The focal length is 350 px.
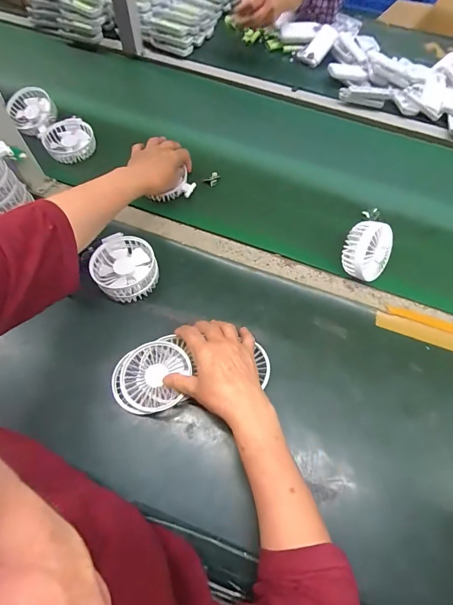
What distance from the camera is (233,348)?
1.413ft

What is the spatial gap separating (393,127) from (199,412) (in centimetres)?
67.6

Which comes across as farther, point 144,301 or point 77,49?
point 77,49

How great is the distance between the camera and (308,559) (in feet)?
1.079

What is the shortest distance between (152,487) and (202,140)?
600 millimetres

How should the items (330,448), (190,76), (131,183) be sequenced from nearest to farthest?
(330,448) < (131,183) < (190,76)

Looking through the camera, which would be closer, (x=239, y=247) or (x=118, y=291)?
(x=118, y=291)

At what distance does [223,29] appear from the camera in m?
0.825

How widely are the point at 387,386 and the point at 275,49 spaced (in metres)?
0.804

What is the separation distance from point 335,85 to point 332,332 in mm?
576

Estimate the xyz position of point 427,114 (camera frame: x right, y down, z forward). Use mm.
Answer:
(420, -392, 704)

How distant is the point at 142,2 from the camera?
0.787 metres

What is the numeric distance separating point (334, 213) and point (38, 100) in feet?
1.985

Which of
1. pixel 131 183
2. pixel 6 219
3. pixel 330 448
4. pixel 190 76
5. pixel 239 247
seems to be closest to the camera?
pixel 6 219

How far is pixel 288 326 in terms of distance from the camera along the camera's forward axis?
516 millimetres

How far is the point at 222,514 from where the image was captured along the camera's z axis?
42.5 cm

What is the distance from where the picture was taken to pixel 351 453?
45.2 centimetres

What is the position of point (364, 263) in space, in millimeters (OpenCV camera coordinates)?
(203, -57, 505)

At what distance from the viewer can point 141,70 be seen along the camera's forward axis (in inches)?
30.92

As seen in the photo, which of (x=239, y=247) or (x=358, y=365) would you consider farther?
(x=239, y=247)

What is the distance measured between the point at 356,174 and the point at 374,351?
1.147 feet

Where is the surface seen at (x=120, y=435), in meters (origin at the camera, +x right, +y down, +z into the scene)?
(-0.135, 0.171, 0.466)

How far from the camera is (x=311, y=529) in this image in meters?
0.343
